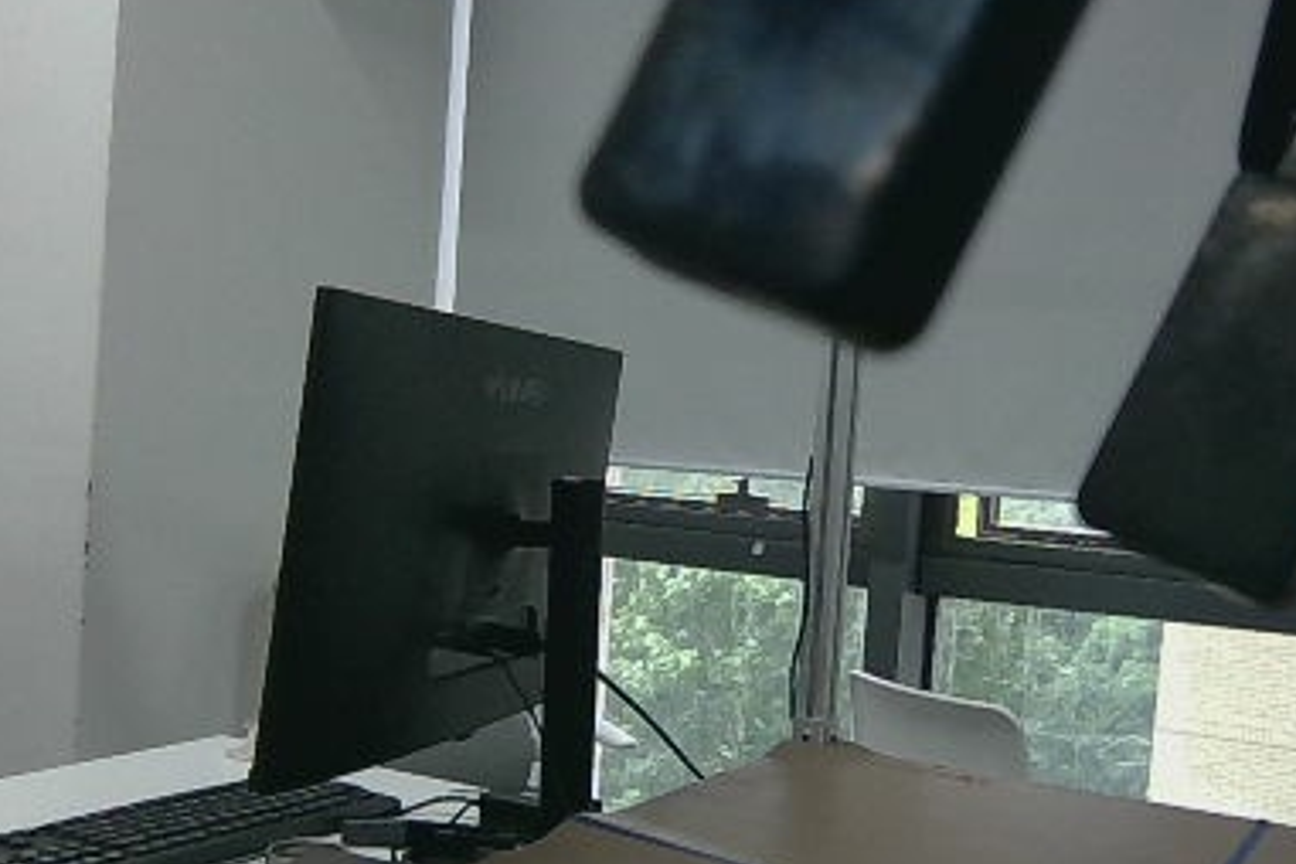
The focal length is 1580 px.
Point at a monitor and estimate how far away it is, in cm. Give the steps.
Location: (440, 573)
Edges: (425, 745), (473, 322)
Span in pixels = √((473 − 425)² + (745 − 322)²) = 426 px
Physical span ≈ 30.8 cm
Distance from the camera = focal length × physical span ÷ span in pixels = 1580 × 30.8 ÷ 426 = 114.2 cm
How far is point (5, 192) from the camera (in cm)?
229.2
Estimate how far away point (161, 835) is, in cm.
127.1
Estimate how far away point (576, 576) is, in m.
1.19
